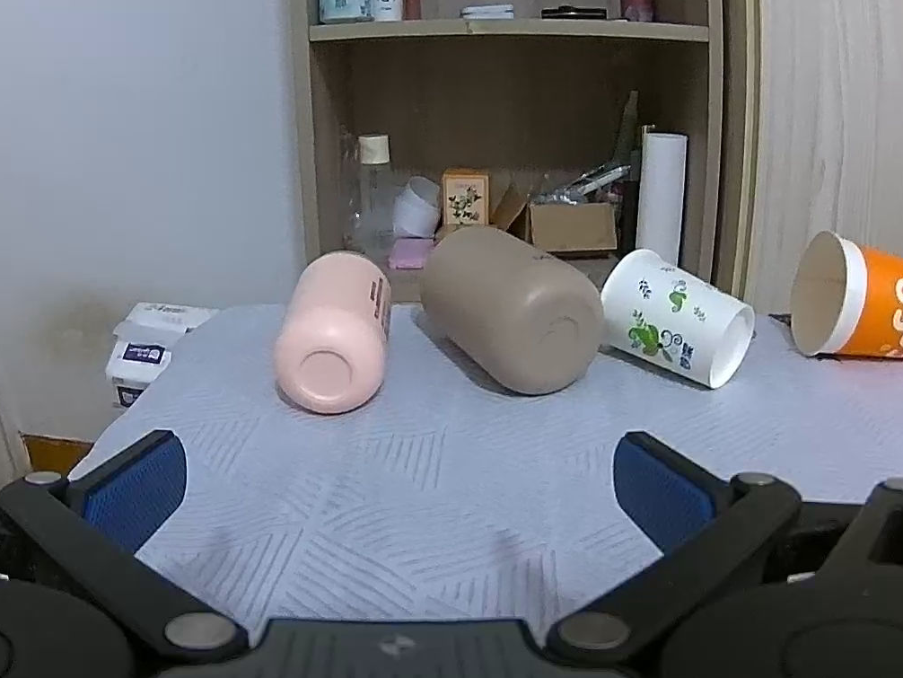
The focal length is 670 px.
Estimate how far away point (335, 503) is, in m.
0.28
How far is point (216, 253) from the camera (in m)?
1.20
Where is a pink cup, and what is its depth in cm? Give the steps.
Location: (333, 333)
Opposite edges: (280, 330), (388, 336)
Size in pixels = √((388 - 280)² + (336 - 330)²) = 108 px
Actual size ≈ 5.6 cm
Depth = focal length · actual size / size in pixels = 670 · 5.6 / 108 = 34.7 cm
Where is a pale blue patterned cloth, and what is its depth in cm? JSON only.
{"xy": [475, 472], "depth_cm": 30.0}
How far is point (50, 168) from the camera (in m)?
1.18
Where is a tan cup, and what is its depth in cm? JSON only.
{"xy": [511, 308], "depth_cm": 34.3}
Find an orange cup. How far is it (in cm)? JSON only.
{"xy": [883, 311], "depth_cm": 34.2}
